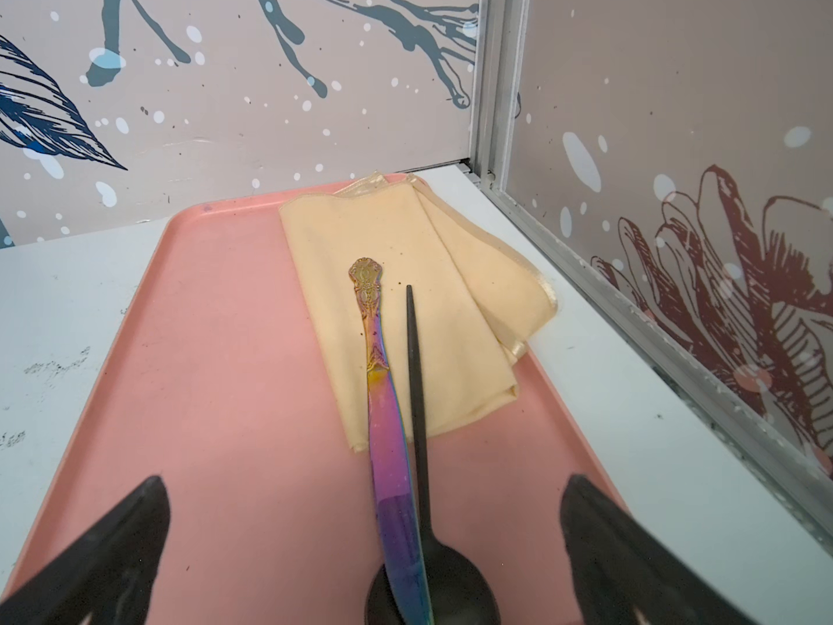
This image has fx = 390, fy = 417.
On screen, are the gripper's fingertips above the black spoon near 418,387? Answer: no
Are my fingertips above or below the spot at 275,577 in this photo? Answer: above
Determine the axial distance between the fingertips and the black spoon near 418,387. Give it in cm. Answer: 11.5 centimeters
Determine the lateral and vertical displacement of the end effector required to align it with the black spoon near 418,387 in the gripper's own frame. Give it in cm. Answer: 3.0 centimeters to the right, then 7.1 centimeters down
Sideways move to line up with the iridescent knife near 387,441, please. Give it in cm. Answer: 1.1 centimeters to the right
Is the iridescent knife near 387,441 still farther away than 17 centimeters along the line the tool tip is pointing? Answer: no
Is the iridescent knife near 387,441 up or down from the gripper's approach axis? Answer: down
